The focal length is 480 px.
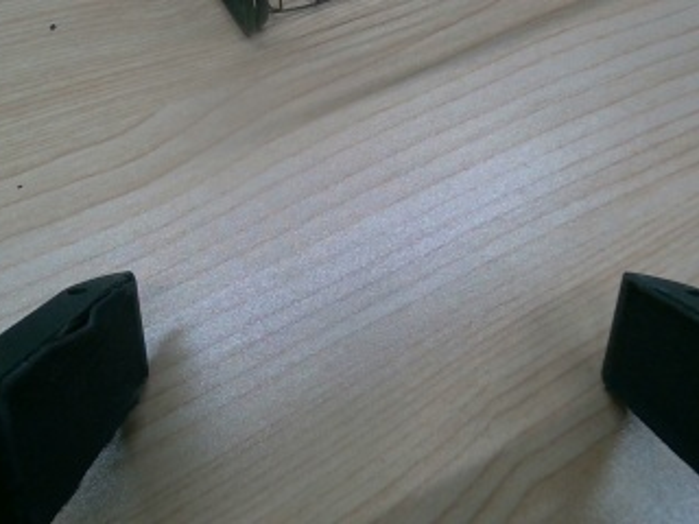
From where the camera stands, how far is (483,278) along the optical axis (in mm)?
109

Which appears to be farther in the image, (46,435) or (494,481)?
(494,481)

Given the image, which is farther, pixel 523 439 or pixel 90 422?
pixel 523 439

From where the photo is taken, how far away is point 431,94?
13.3 centimetres

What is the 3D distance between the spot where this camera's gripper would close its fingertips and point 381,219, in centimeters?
1.8

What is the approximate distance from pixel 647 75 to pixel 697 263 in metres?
0.060

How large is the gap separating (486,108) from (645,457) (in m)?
0.091

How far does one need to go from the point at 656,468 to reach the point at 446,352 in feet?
0.145

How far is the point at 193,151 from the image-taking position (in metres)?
0.121

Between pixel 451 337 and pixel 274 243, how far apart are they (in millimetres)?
45

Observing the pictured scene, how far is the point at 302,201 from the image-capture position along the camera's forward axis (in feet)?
0.380

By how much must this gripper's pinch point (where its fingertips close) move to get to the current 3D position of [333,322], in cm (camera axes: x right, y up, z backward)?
(-0.7, -0.5, 1.1)

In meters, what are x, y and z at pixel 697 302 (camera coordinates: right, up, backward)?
(0.052, -0.006, -0.073)

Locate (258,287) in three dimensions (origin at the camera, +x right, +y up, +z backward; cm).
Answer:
(-2.0, -0.6, -10.6)

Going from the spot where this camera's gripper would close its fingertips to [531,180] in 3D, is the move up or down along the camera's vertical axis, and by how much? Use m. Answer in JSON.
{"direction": "up", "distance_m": 0.028}

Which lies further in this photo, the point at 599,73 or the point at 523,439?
the point at 599,73

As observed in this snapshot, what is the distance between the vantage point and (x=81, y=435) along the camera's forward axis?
6.7cm

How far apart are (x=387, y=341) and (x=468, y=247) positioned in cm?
3.0

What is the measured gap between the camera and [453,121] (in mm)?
129

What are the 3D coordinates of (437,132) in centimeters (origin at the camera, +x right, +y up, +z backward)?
(2.3, 3.4, -12.7)

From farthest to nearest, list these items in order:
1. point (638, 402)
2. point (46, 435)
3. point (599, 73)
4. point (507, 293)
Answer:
point (599, 73) > point (507, 293) > point (638, 402) > point (46, 435)

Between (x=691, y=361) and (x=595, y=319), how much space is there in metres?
0.036

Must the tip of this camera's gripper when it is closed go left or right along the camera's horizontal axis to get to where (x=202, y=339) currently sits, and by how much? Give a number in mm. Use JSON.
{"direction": "left", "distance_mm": 35}

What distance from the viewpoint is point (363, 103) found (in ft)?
0.428

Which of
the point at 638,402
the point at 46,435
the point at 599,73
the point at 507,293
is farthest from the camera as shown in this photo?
the point at 599,73

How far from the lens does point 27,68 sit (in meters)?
0.132

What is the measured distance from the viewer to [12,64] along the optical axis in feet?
0.434
